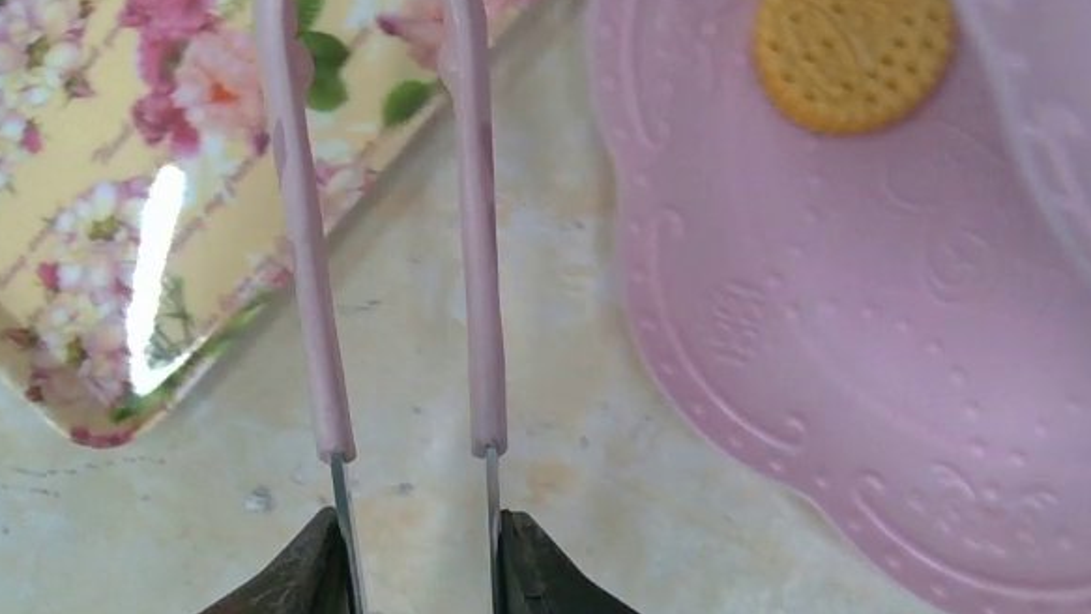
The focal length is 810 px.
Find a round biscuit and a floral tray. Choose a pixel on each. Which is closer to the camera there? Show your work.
Round biscuit: pixel (852, 40), depth ≈ 20.4 cm
Floral tray: pixel (32, 128), depth ≈ 24.1 cm
Depths: 20.4 < 24.1
Closer: round biscuit
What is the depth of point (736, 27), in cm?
21.3
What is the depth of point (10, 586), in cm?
25.3
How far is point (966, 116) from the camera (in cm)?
20.8
